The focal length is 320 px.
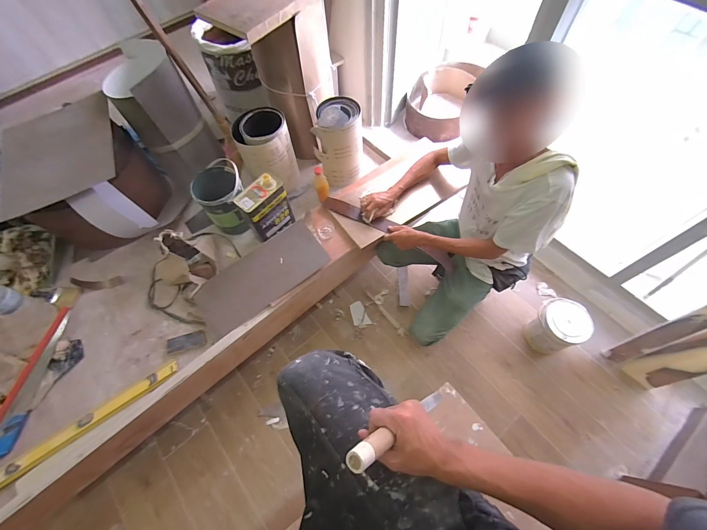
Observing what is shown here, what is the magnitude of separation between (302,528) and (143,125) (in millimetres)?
1214

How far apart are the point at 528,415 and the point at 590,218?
808mm

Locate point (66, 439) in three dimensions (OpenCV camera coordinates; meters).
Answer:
(-0.813, 0.495, 0.896)

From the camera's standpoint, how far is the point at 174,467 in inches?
46.40

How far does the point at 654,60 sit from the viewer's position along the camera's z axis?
85.3 cm

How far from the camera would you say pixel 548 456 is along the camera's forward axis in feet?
3.761

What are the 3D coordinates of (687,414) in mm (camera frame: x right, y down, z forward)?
(1249, 560, 1184)

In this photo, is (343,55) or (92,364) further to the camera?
(343,55)

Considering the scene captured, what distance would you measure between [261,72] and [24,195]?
784 mm

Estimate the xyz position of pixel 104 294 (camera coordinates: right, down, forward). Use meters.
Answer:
(-0.889, 0.106, 1.131)

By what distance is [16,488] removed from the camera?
834mm

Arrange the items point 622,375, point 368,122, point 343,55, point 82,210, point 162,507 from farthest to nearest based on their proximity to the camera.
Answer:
point 368,122 → point 343,55 → point 622,375 → point 162,507 → point 82,210

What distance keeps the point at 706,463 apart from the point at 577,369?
17.38 inches

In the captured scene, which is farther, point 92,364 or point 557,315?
point 557,315

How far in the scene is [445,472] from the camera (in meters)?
0.411

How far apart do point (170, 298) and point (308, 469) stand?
0.886 m

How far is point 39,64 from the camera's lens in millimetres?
1470

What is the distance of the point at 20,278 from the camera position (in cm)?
112.0

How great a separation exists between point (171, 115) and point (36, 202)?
1.530 feet

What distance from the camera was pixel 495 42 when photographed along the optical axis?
5.968ft

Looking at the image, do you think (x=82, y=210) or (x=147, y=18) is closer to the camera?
(x=147, y=18)

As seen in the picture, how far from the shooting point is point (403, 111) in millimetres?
1818

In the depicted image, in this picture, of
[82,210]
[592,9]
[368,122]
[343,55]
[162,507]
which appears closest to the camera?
[592,9]
